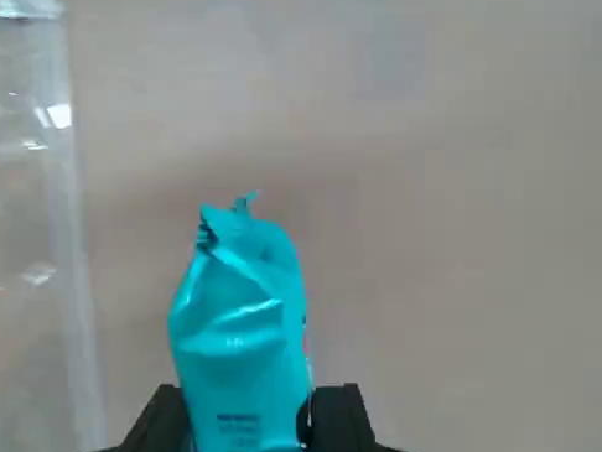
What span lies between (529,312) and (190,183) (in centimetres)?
23.3

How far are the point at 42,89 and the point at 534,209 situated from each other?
289 mm

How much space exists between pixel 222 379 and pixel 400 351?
0.695ft

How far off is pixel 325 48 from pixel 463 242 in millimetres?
141

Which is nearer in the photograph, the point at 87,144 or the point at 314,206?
the point at 87,144

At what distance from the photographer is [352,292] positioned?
0.29m

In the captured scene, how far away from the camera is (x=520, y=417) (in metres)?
0.33

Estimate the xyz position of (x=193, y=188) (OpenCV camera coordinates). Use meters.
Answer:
(-0.059, -0.020, 0.264)

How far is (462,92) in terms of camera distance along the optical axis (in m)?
0.28

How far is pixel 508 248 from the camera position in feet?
1.00

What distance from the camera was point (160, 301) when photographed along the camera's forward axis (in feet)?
0.89

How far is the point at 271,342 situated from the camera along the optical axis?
11.2 centimetres

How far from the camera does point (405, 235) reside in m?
0.29

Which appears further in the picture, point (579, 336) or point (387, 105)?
point (579, 336)

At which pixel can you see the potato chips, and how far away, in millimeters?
[242, 362], 113 millimeters

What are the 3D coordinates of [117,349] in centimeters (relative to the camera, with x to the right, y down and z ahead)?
(-10.7, 7.2, 27.2)

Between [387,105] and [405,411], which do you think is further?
[405,411]

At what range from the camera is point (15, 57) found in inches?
9.33
